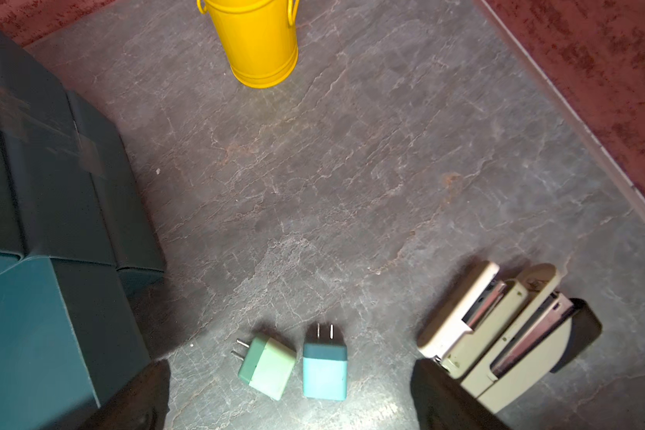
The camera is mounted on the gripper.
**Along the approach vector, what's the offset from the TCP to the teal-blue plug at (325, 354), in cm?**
10.6cm

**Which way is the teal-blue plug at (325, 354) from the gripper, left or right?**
right

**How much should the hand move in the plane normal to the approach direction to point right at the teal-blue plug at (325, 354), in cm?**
3.5cm right and 11.8cm down

